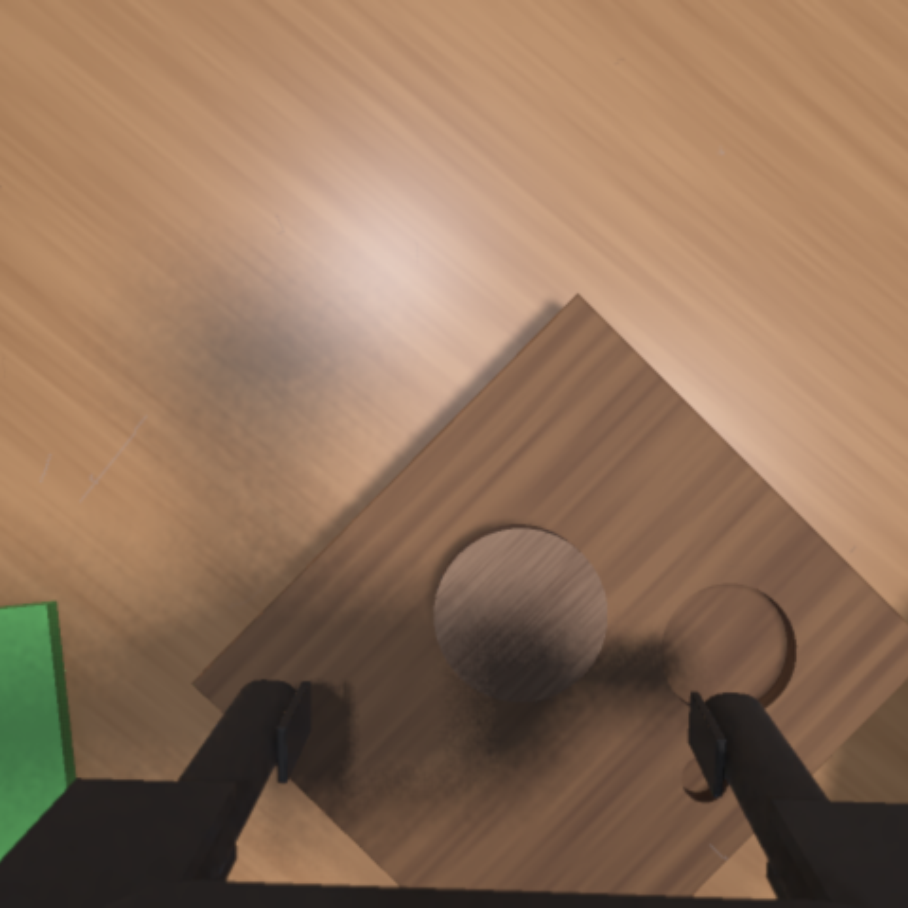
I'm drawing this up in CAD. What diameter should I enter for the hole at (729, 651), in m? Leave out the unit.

0.030

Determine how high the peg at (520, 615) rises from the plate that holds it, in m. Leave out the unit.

0.009

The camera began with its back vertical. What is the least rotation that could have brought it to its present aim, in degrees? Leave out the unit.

89

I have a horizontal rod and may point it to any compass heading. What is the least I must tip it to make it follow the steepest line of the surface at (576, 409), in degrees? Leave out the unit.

0

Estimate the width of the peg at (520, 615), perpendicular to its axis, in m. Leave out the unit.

0.036

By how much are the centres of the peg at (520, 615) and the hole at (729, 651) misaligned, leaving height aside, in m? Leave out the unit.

0.047

